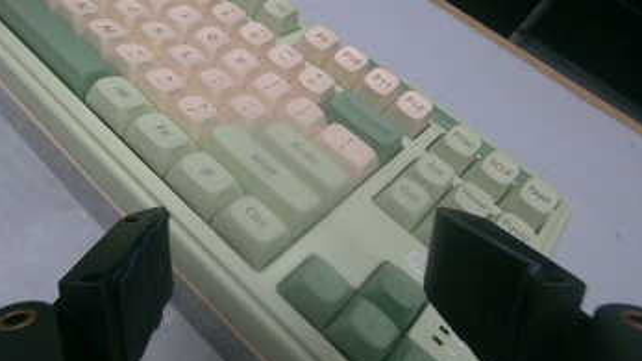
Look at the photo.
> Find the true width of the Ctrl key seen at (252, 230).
~2.2 centimeters
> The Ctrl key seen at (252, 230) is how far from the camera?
~12.7 centimeters
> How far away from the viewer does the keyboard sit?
~15.9 centimeters
